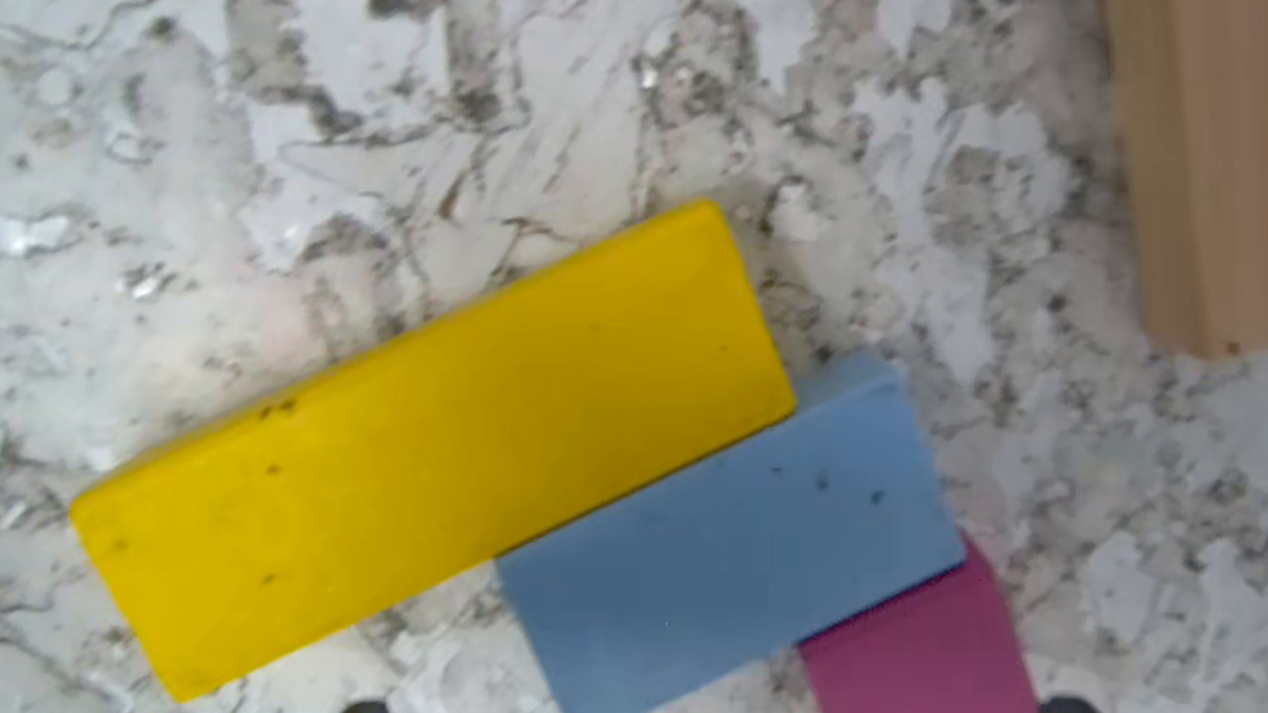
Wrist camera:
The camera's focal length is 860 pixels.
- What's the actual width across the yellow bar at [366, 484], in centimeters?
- Roughly 3.0 centimeters
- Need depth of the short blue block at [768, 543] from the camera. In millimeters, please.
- Roughly 119 millimeters
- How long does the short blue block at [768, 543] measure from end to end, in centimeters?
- Roughly 6.0 centimeters
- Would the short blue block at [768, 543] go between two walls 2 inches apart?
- Yes
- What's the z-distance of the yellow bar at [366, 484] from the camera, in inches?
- Roughly 4.4 inches
